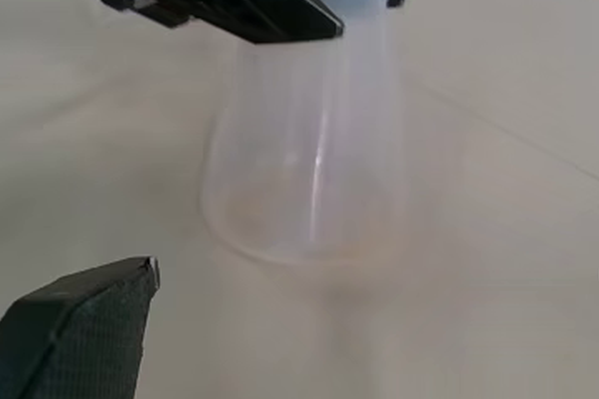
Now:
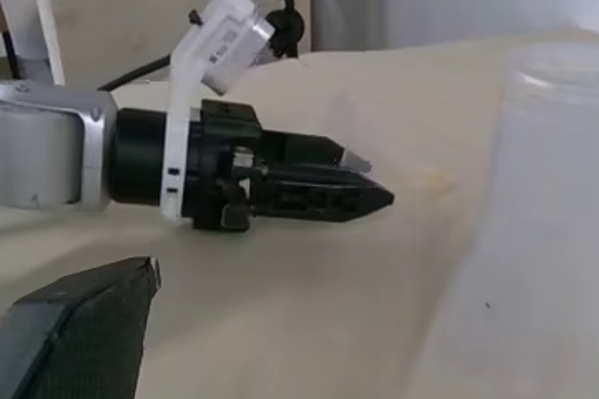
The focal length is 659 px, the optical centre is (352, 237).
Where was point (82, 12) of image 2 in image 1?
out of view
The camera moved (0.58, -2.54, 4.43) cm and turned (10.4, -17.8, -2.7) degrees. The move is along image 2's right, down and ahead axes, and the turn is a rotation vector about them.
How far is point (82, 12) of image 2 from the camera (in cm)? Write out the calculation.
Same point in image 1: out of view, so can't triangulate
Depth by eye ≈ 86.7 cm
